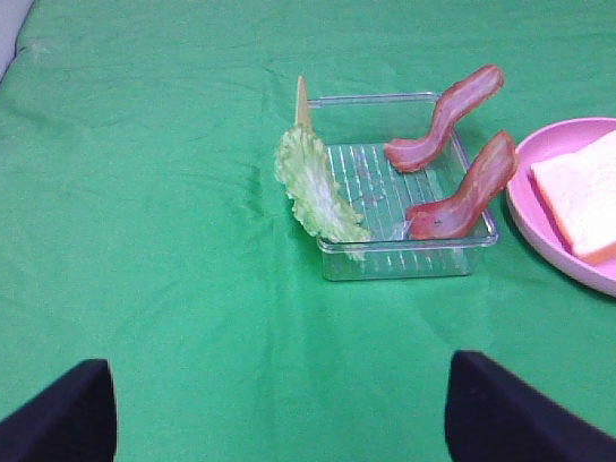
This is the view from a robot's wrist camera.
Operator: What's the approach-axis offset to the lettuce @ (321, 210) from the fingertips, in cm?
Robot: about 30.4 centimeters
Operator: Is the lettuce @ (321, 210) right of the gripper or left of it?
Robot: right
